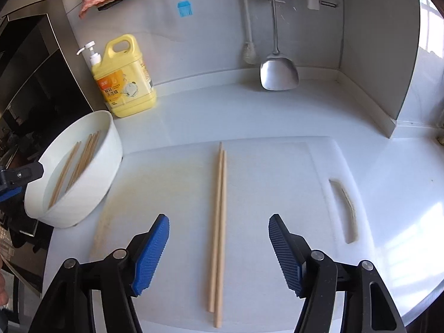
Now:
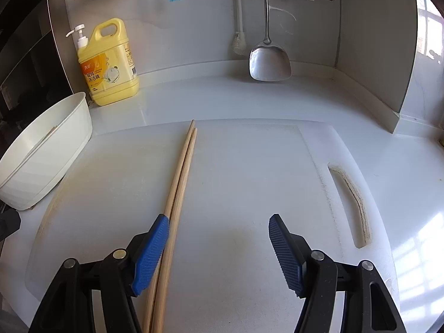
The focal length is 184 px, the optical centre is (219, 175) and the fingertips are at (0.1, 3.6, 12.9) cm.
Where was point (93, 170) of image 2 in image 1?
[137, 190]
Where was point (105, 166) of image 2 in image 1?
[148, 186]
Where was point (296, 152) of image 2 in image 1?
[304, 169]
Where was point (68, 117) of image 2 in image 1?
[103, 142]
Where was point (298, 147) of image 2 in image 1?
[305, 163]
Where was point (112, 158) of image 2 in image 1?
[153, 178]
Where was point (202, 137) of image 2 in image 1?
[230, 158]
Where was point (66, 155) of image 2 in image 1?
[106, 177]
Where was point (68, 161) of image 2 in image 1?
[108, 182]
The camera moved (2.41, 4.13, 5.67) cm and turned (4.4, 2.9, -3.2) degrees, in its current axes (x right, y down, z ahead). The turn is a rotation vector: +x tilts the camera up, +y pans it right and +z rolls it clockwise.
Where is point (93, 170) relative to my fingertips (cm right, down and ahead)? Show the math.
Same point in image 1: (137, 190)
Lens distortion: too large to triangulate
Estimated depth ≈ 20.1 cm
Right of the camera ≈ -16.5 cm
Down from the camera ≈ -0.7 cm
Offset = (right, down, depth) − fingertips = (-16.5, -0.7, 20.1) − (0.1, 3.6, 12.9) = (-16.6, -4.3, 7.2) cm
Between the fingers? no
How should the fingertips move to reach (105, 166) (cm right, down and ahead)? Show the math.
Same point in image 1: (148, 186)
Lens distortion: too large to triangulate
Estimated depth ≈ 20.3 cm
Right of the camera ≈ -14.5 cm
Down from the camera ≈ -1.3 cm
Offset = (right, down, depth) − fingertips = (-14.5, -1.3, 20.3) − (0.1, 3.6, 12.9) = (-14.6, -4.9, 7.4) cm
Between the fingers? no
